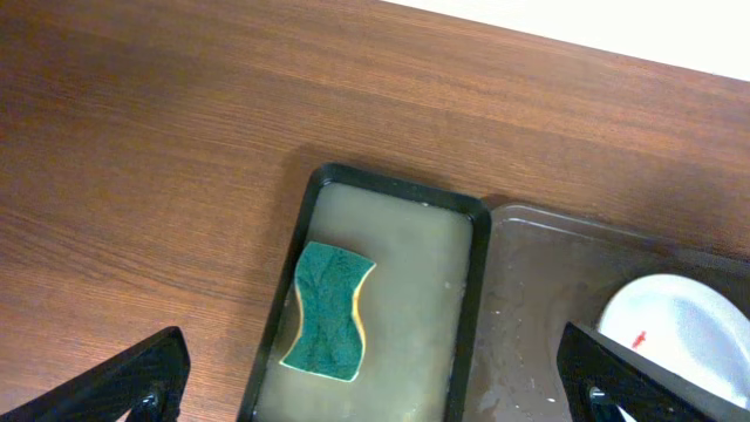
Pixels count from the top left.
Q: Would you disagree or agree with calling it a mistake to say the green sponge is left of the gripper from the camera's view?
A: disagree
Q: If the gripper's lateral error is its position minus the green sponge's, with rightward positive in the camera view, is that error negative or positive?
A: positive
